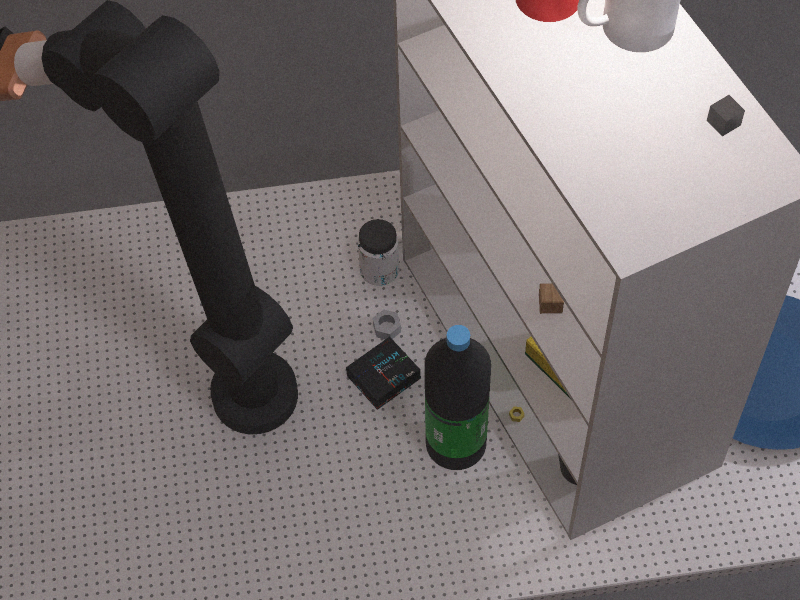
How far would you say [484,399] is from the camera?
6.657ft

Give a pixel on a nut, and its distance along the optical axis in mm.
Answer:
[386, 318], 2298 mm

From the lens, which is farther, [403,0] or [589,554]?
[589,554]

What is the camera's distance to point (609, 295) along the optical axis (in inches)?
67.72

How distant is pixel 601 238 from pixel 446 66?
0.435 m

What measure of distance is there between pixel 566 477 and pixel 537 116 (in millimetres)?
680

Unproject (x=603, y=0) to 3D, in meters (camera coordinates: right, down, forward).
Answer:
(0.231, -0.339, 1.725)

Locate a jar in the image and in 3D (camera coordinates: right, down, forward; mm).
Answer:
(378, 252), at (-32, -70, 2257)

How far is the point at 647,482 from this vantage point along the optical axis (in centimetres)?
207.3

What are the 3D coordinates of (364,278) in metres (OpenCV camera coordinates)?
(-0.054, -0.033, 2.334)

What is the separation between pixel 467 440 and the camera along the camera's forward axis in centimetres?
209.8

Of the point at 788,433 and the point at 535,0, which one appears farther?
the point at 788,433

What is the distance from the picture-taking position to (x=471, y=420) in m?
2.050

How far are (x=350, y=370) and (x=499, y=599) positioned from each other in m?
0.401

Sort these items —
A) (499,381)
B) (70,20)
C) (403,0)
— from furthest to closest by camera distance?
1. (70,20)
2. (499,381)
3. (403,0)

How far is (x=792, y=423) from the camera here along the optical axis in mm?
2195

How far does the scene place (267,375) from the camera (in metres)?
2.139

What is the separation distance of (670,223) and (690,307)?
0.461 ft

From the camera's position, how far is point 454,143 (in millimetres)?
2047
